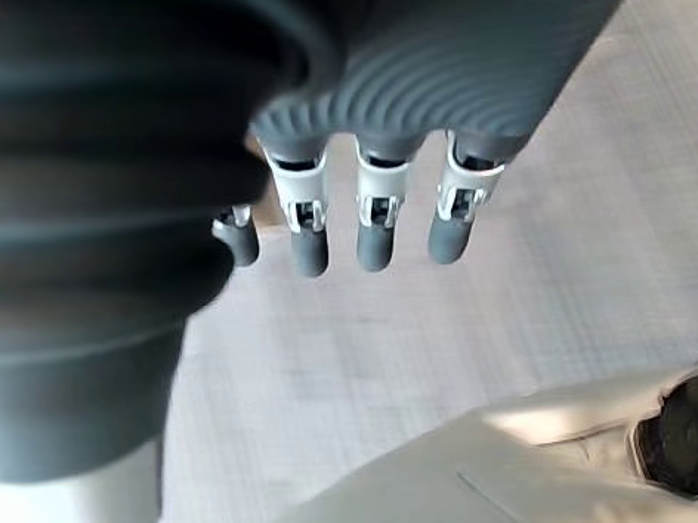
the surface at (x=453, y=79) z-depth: 0.084 meters
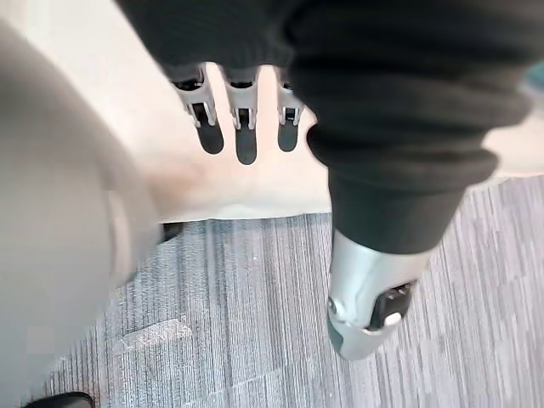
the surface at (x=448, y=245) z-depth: 1.008 meters
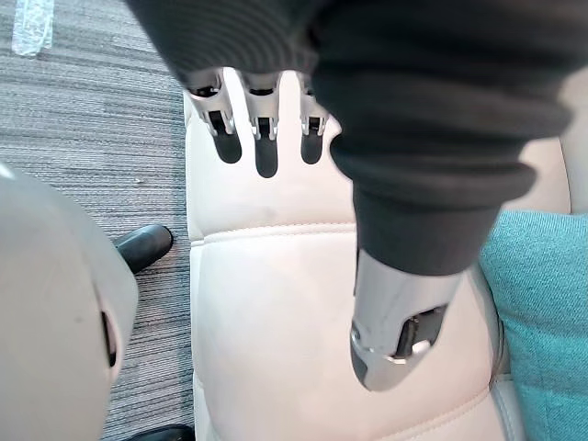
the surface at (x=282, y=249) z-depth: 0.251 meters
